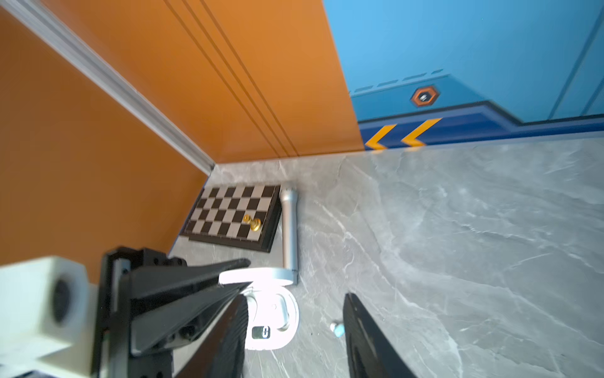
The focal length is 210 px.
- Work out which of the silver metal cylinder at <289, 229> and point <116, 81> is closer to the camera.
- the silver metal cylinder at <289, 229>
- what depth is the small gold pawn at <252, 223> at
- roughly 0.497 m
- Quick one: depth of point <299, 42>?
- roughly 0.388 m
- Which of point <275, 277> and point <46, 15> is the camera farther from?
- point <46, 15>
